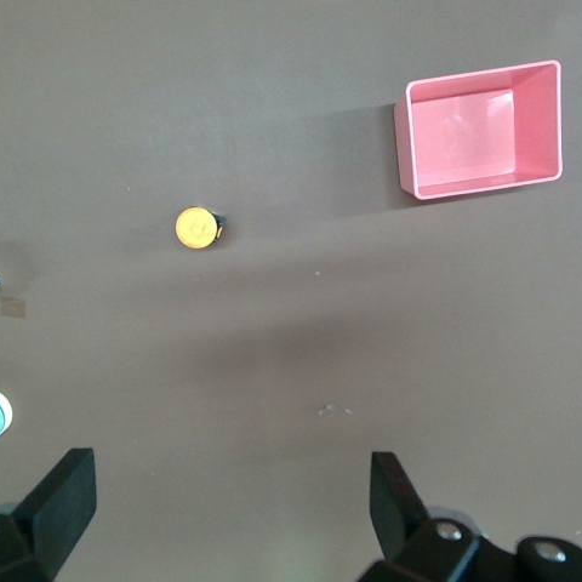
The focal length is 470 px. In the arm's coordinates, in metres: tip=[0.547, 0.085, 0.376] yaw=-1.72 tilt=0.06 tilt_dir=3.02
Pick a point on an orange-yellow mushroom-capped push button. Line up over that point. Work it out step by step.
Orange-yellow mushroom-capped push button: at (199, 227)
Where the gripper would land: (255, 285)
Gap right in the image ≈ -0.050 m
Gap up in the image ≈ 0.070 m
Image right, in the arm's axes = (cos(yaw), sin(yaw)) = (cos(-1.72), sin(-1.72)) = (-0.149, -0.989)
Image up, in the arm's axes = (-sin(yaw), cos(yaw)) = (0.989, -0.149)
Move = gap right × image right + gap up × image up = -0.050 × (-0.149, -0.989) + 0.070 × (0.989, -0.149) = (0.077, 0.039) m
Target = tip + move = (0.547, 0.085) + (0.077, 0.039) = (0.624, 0.124) m
Distance to move = √(0.077² + 0.039²) = 0.086 m
Already lined up (within 0.02 m)? 0.086 ≥ 0.02, so no
